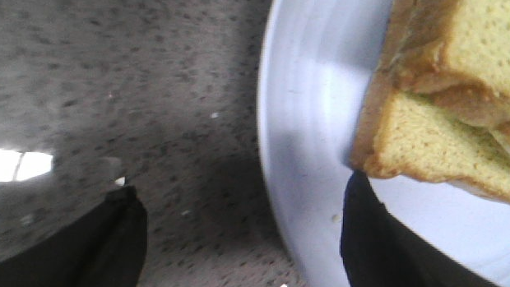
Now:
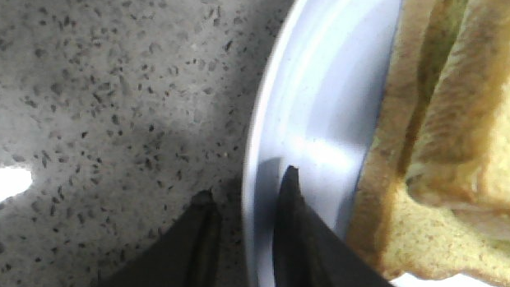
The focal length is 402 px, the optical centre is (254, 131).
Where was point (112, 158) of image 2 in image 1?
[157, 70]
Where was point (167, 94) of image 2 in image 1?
[199, 20]
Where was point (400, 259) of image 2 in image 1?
[396, 160]
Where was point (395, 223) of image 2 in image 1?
[392, 128]
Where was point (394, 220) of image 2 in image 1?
[391, 126]
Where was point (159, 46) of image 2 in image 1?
out of view
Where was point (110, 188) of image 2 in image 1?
[156, 94]
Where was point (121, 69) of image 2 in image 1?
out of view
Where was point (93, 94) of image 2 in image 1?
[142, 18]
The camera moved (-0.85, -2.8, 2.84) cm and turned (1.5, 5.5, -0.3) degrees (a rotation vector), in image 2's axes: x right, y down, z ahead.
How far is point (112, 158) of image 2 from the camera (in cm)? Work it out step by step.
In image 1: (157, 70)
Lens distortion: small
Corrected for the turn = (157, 70) rotated by (-1.5, -5.5, 0.3) degrees = (116, 79)
Disparity in y = 79 - 158 = -79 px
Pixels from centre = 79 - 131 = -52 px
Depth = (focal length * move down - pixels from centre * move ahead) / disparity = (402 * (-2.8) - (-52) * 2.84) / (-79) = (-1125.6 - (-147.68)) / (-79) = -977.92 / (-79) = 12.4 cm
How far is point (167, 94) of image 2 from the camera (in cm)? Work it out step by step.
In image 1: (199, 20)
Lens distortion: small
Corrected for the turn = (199, 20) rotated by (-1.5, -5.5, 0.3) degrees = (160, 29)
Disparity in y = 29 - 94 = -65 px
Pixels from centre = 29 - 131 = -102 px
Depth = (focal length * move down - pixels from centre * move ahead) / disparity = (402 * (-2.8) - (-102) * 2.84) / (-65) = (-1125.6 - (-289.68)) / (-65) = -835.92 / (-65) = 12.9 cm
